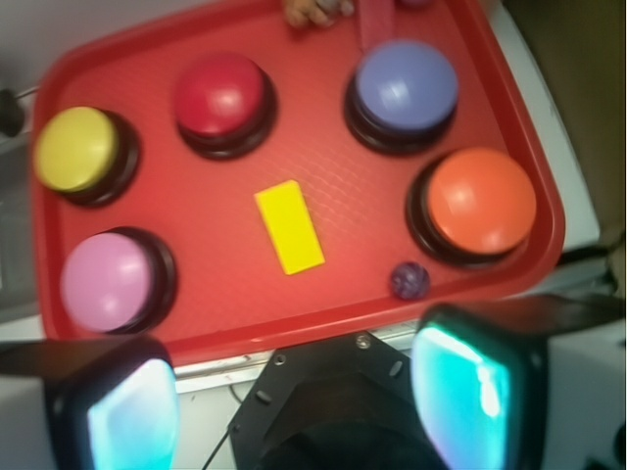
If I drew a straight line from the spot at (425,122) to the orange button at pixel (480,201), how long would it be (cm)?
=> 6.6 cm
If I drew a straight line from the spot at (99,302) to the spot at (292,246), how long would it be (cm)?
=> 14.3 cm
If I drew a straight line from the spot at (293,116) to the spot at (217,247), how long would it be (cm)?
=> 12.3 cm
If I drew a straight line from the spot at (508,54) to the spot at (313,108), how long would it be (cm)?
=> 17.6 cm
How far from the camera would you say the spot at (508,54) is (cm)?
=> 25.9 cm
